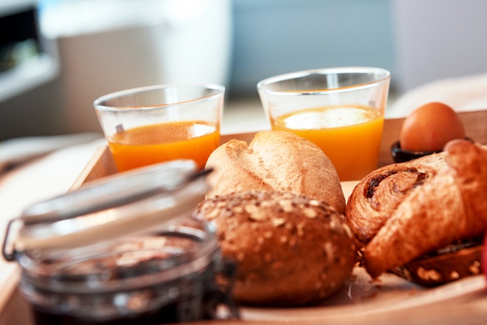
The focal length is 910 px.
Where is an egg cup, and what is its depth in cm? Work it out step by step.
Pixel: (410, 154)
Edges: (391, 154), (473, 142)
Span in pixels = √((473 - 391)² + (154 - 142)²) = 83 px
Real span ≈ 5.8 cm
Distance = focal length · real span / span in pixels = 910 · 5.8 / 83 = 63.6 cm
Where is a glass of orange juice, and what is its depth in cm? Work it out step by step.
Pixel: (332, 113)
Edges: (263, 80), (381, 137)
Span in pixels = √((381 - 263)² + (137 - 80)²) = 131 px
Real span ≈ 9.0 cm
Distance = focal length · real span / span in pixels = 910 · 9.0 / 131 = 62.5 cm
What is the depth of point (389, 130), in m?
0.697
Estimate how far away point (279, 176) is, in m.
0.536
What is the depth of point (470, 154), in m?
0.453
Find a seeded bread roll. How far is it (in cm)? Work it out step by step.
Pixel: (281, 245)
Edges: (197, 208), (349, 274)
Span in pixels = √((349 - 197)² + (274 - 208)²) = 166 px
Real span ≈ 8.2 cm
Distance = focal length · real span / span in pixels = 910 · 8.2 / 166 = 45.0 cm
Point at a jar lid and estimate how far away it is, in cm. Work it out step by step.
Pixel: (109, 208)
Edges: (4, 240), (204, 179)
Span in pixels = √((204 - 4)² + (240 - 179)²) = 209 px
Real span ≈ 8.9 cm
Distance = focal length · real span / span in pixels = 910 · 8.9 / 209 = 38.8 cm
